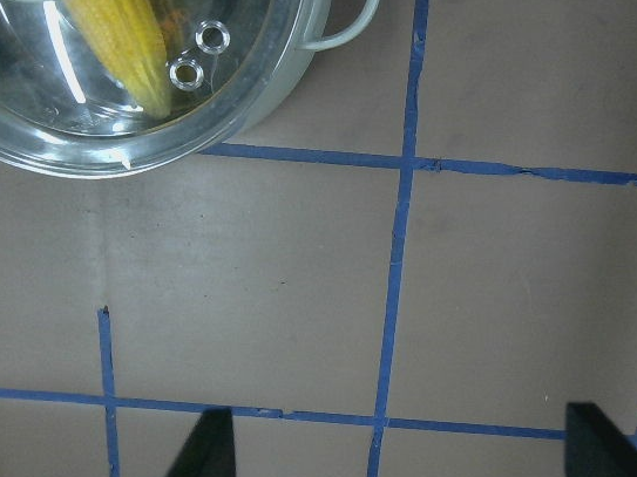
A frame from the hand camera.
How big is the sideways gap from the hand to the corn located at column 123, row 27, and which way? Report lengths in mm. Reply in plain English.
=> Lining my fingers up with the corn located at column 123, row 27 takes a sideways move of 147 mm to the left.
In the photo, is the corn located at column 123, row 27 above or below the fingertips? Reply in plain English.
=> In the photo, the corn located at column 123, row 27 is above the fingertips.
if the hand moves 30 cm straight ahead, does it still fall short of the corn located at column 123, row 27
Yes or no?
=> no
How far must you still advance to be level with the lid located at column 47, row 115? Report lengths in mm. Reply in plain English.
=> For the fingertips to be even with the lid located at column 47, row 115, the arm must advance 158 mm.
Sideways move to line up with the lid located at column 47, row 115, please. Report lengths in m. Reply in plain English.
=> The side-to-side move that centers the gripper on the lid located at column 47, row 115 is 0.186 m to the left.
